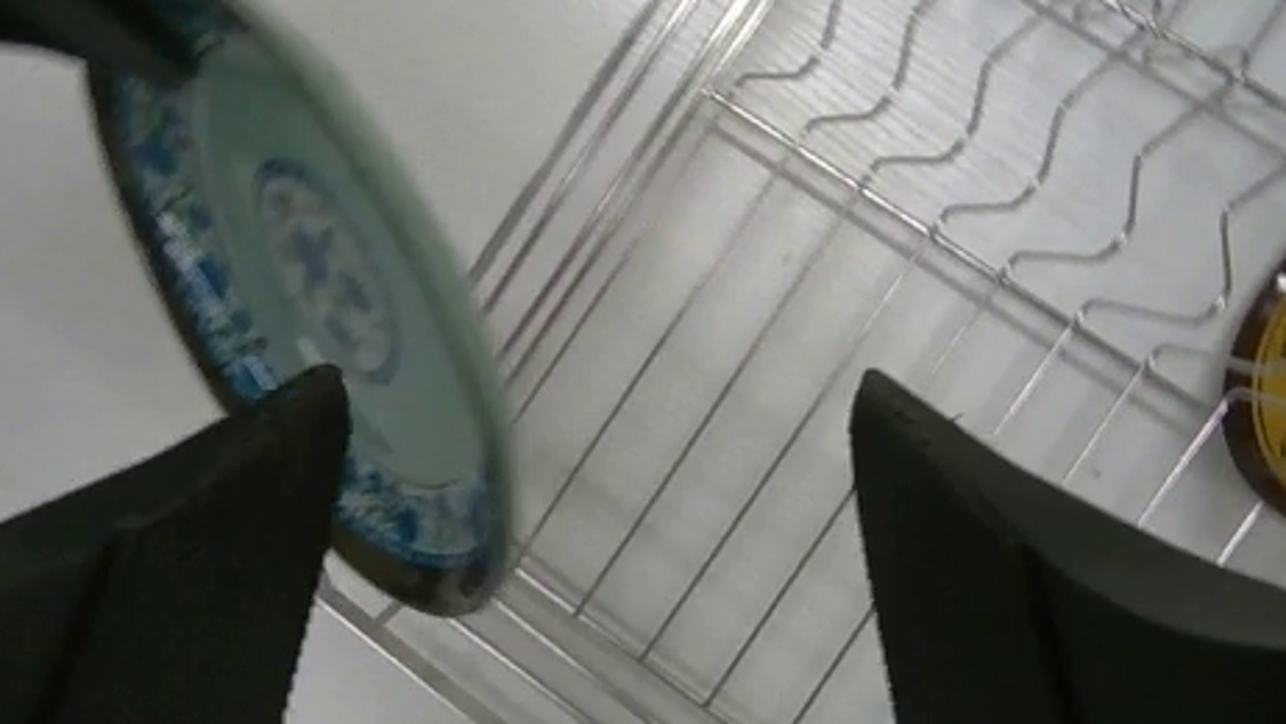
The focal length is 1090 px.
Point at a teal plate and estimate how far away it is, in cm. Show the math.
Pixel: (293, 249)
Endpoints: (192, 82), (491, 594)
Apparent size = sqrt((491 - 192)^2 + (594 - 82)^2) = 593 px
Physical size: about 13.1 cm
Distance = focal length * physical size / apparent size = 1090 * 13.1 / 593 = 24.1 cm
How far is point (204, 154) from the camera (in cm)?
26.3
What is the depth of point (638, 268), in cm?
44.0
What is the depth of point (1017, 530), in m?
0.09
